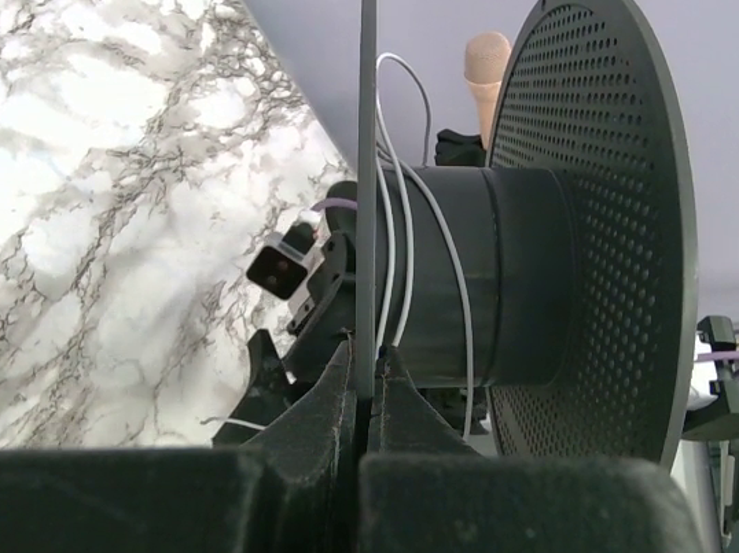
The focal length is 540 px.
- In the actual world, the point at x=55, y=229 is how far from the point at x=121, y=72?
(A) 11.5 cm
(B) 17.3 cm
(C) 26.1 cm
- B
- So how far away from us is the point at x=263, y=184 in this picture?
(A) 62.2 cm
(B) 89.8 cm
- A
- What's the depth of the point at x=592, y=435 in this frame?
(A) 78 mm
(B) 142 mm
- B
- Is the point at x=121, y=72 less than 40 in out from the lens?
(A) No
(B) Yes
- B
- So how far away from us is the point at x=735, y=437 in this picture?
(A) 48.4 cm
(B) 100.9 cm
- A
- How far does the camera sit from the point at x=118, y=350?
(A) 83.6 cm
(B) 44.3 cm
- B
